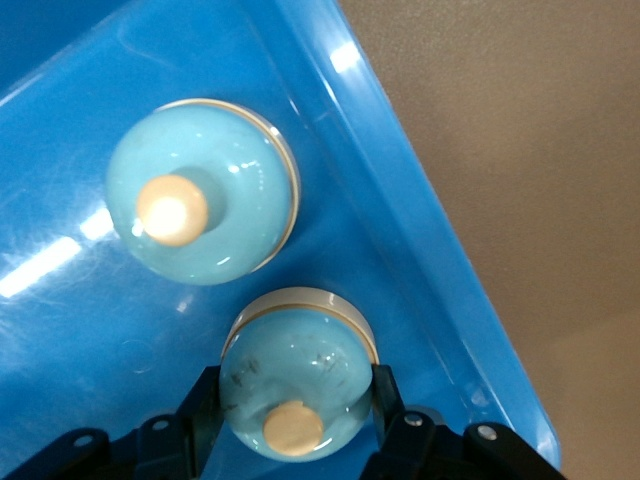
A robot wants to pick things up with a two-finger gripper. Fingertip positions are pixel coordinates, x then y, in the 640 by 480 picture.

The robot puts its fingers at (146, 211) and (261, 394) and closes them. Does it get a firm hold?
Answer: No

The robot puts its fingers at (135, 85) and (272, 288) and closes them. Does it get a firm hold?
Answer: Yes

